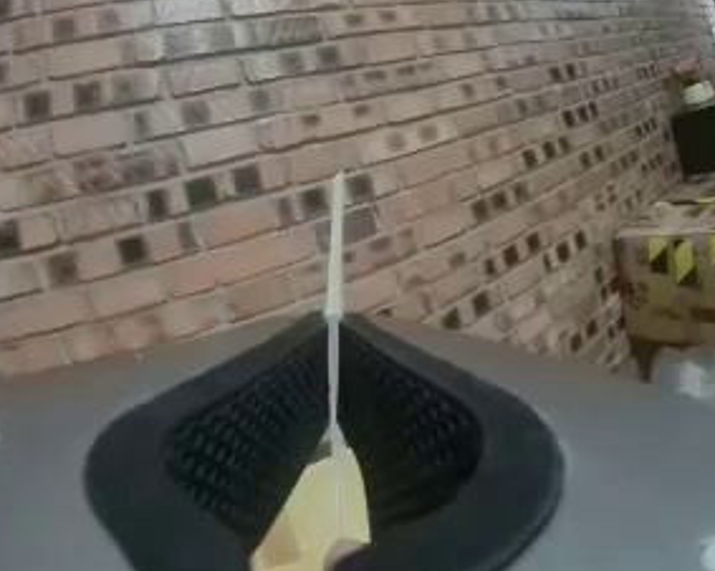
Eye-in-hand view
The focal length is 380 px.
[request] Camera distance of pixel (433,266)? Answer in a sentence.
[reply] Pixel (433,266) sits about 0.747 metres away.
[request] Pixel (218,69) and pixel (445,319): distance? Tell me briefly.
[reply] approx 0.623 metres
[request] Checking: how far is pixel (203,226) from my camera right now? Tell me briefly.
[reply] About 0.566 metres.
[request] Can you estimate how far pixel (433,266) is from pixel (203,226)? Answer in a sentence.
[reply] My estimate is 0.425 metres.
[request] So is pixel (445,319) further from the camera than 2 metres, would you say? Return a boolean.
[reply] false
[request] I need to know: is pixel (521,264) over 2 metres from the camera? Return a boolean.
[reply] false
